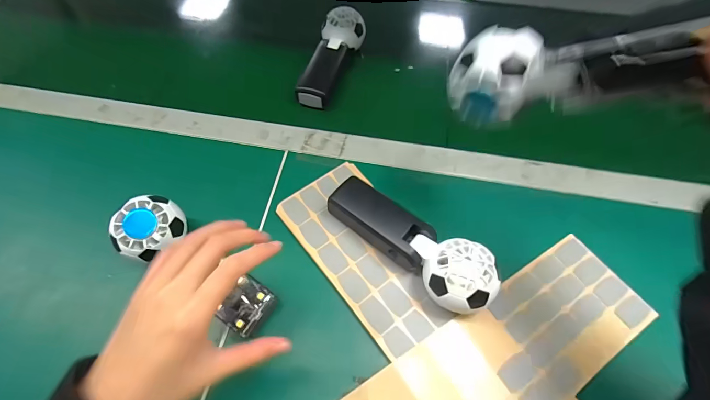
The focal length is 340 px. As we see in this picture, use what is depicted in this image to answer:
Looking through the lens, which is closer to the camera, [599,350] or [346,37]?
[599,350]

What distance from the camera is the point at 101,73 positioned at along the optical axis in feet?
3.632

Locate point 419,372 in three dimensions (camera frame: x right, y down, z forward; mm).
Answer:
(55, 147, 293)

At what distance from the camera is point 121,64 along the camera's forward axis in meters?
1.171

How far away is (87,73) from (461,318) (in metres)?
1.322

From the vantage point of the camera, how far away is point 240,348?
0.698 feet

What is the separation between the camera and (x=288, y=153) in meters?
0.416

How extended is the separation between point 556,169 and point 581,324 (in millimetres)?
177

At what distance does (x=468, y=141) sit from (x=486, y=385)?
0.271 m

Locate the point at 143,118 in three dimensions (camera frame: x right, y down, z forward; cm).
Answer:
(-28.1, -10.9, 43.5)

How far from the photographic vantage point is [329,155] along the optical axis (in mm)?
419

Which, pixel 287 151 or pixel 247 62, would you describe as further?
pixel 247 62

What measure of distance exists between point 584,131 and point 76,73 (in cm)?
133.0

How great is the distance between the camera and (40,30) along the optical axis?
86.4 centimetres

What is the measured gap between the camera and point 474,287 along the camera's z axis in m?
0.277

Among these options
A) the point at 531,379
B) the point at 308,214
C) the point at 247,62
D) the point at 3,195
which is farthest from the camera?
the point at 247,62

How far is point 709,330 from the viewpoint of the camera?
7.28 inches

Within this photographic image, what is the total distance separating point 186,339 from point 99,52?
1.305 m

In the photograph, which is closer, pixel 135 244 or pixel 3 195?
pixel 135 244

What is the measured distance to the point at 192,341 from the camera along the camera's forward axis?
19.2 centimetres

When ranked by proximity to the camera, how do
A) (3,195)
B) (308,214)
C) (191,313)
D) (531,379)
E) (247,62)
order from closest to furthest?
(191,313) → (531,379) → (308,214) → (3,195) → (247,62)

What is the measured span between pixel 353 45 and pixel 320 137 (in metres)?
0.171

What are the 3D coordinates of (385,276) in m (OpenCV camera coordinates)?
(0.029, 0.075, 0.335)
